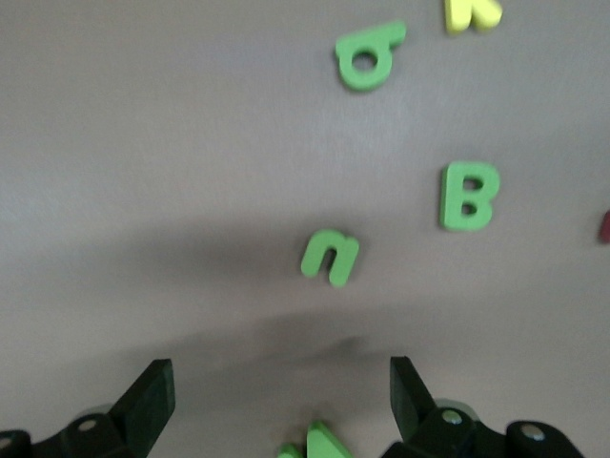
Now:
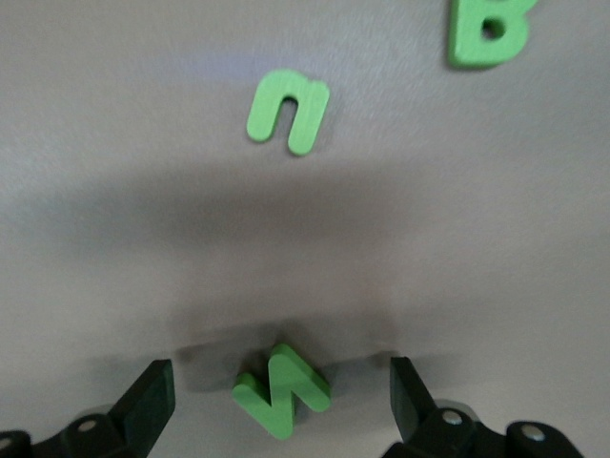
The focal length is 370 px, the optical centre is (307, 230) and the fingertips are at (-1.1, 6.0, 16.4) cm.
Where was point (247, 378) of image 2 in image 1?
[290, 449]
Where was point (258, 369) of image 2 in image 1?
[299, 443]
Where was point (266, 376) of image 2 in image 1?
[305, 449]
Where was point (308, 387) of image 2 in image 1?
out of view
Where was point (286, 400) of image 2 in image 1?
out of view
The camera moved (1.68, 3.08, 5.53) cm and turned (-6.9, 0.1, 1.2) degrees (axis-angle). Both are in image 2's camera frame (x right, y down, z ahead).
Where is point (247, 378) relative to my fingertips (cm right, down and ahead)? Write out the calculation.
Match in image 1: (290, 449)
Lens distortion: small
Corrected for the turn = (290, 449) rotated by (6.9, -0.1, -1.2) degrees = (294, 393)
Disparity in x = 294 − 247 = 47 px
Pixels from centre = 294 − 307 = -13 px
Depth = (focal length × move right − pixels from centre × move ahead) / disparity = (370 × 1.68 − (-13) × 5.53) / 47 = (621.6 − (-71.89)) / 47 = 693.49 / 47 = 14.8 cm
Right of the camera = (x − centre x) × depth / focal length = (247 − 307) × 14.8 / 370 = -2.4 cm
Down from the camera = (y − centre y) × depth / focal length = (378 − 230) × 14.8 / 370 = 5.9 cm
Offset = (right, down, depth) − fingertips = (-2.4, 5.9, 14.8) − (-1.1, 6.0, 16.4) = (-1.3, -0.1, -1.6) cm
Would closing now pinch that exact spot? yes
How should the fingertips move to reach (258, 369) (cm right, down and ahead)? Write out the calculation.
Match in image 1: (299, 443)
Lens distortion: small
Corrected for the turn = (299, 443) rotated by (6.9, -0.1, -1.2) degrees = (303, 387)
Disparity in x = 303 − 258 = 45 px
Pixels from centre = 303 − 307 = -4 px
Depth = (focal length × move right − pixels from centre × move ahead) / disparity = (370 × 1.68 − (-4) × 5.53) / 45 = (621.6 − (-22.12)) / 45 = 643.72 / 45 = 14.3 cm
Right of the camera = (x − centre x) × depth / focal length = (258 − 307) × 14.3 / 370 = -1.9 cm
Down from the camera = (y − centre y) × depth / focal length = (369 − 230) × 14.3 / 370 = 5.4 cm
Offset = (right, down, depth) − fingertips = (-1.9, 5.4, 14.3) − (-1.1, 6.0, 16.4) = (-0.8, -0.6, -2.1) cm
Would closing now pinch that exact spot? yes
